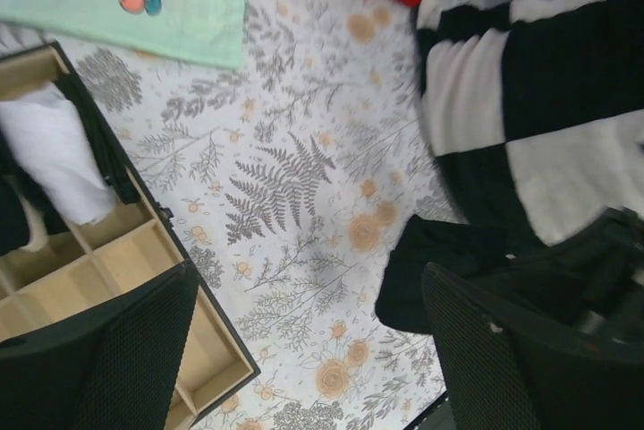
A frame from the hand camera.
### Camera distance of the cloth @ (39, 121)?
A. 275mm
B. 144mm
A. 275mm

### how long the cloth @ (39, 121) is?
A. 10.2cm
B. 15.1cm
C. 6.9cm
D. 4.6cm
A. 10.2cm

